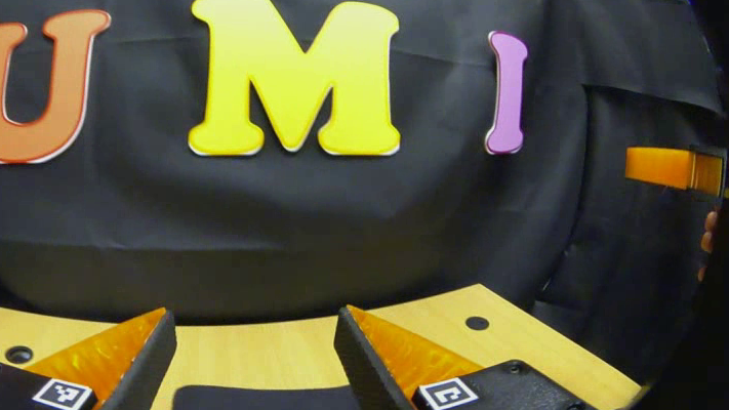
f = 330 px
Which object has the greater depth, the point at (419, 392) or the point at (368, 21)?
point at (368, 21)
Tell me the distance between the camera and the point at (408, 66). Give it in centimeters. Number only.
56.3
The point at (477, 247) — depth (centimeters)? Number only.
75.2
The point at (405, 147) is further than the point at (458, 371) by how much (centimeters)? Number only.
49.4
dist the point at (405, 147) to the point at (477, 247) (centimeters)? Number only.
34.5
